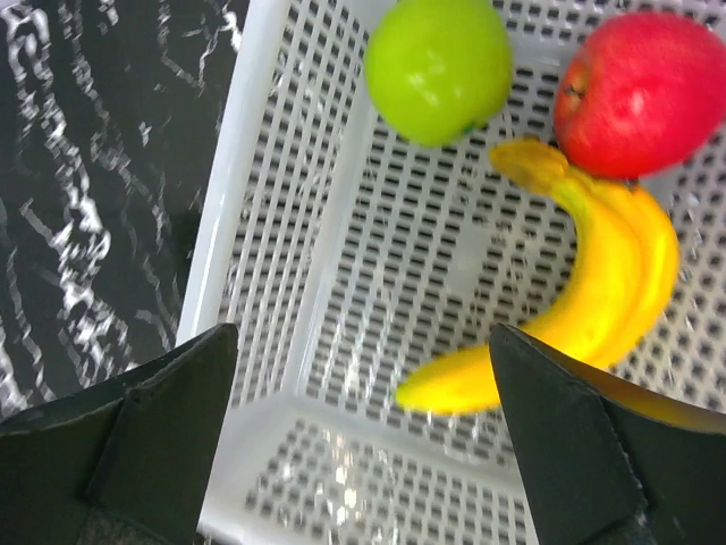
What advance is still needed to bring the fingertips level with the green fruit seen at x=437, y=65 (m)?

0.141 meters.

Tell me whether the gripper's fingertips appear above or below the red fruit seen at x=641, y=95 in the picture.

Below.

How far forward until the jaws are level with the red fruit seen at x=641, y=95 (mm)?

108 millimeters.

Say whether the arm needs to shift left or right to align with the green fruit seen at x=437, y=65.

Right.

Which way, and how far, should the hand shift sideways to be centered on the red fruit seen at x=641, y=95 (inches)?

4.9 inches right.

